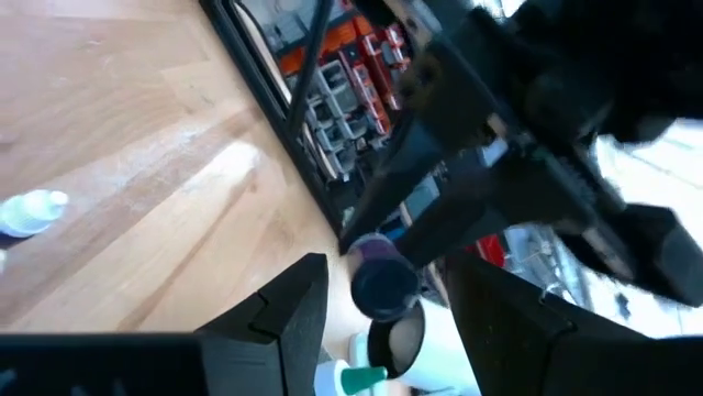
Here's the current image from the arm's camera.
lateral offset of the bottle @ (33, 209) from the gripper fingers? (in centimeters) Left 14.2cm.
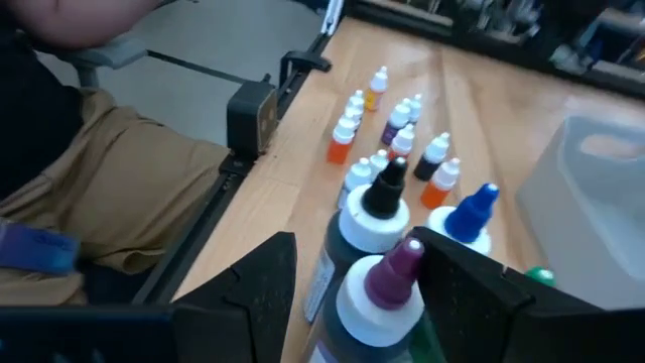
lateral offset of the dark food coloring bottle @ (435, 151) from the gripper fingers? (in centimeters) Right 8.6cm.
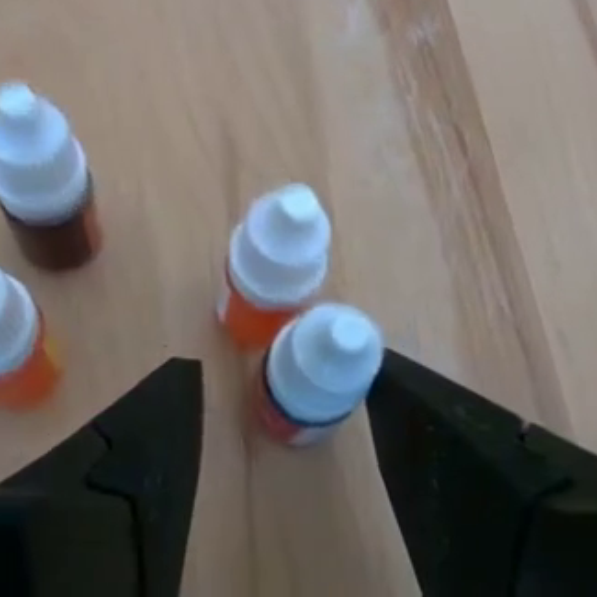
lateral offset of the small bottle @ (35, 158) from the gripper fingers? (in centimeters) Left 4.3cm.
